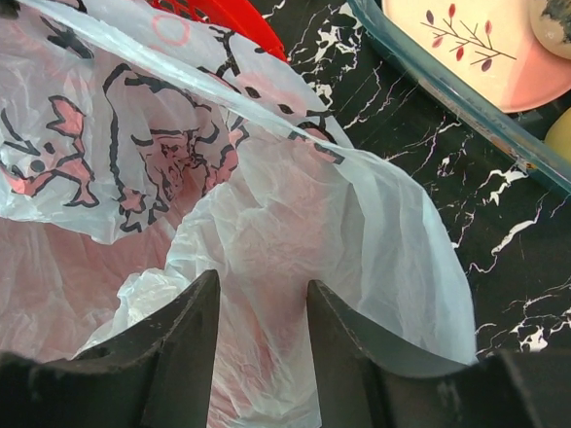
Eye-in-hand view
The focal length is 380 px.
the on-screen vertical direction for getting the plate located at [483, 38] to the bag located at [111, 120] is down
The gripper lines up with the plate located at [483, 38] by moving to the right.
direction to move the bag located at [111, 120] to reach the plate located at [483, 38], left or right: right
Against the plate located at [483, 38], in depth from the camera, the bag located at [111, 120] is closer.
